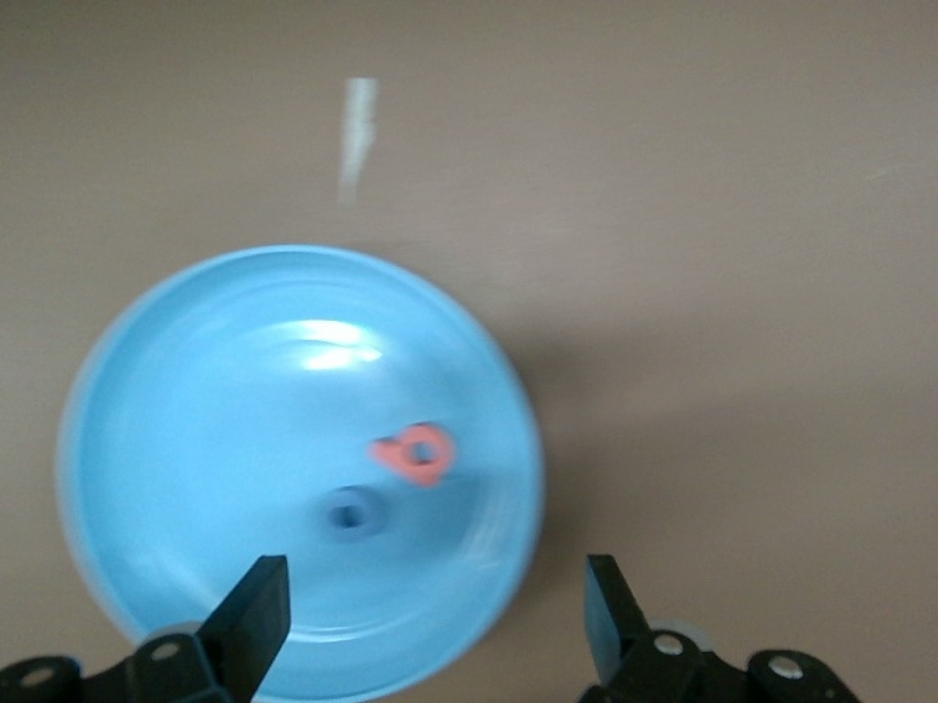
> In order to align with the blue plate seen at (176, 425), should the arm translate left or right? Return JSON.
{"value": "left"}
